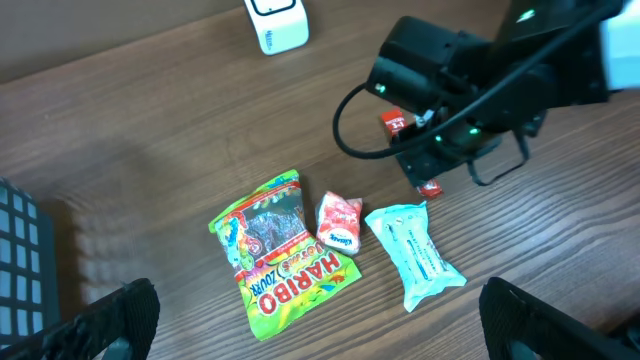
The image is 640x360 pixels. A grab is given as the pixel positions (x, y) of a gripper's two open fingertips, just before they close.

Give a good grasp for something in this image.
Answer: [[383, 276], [439, 242]]

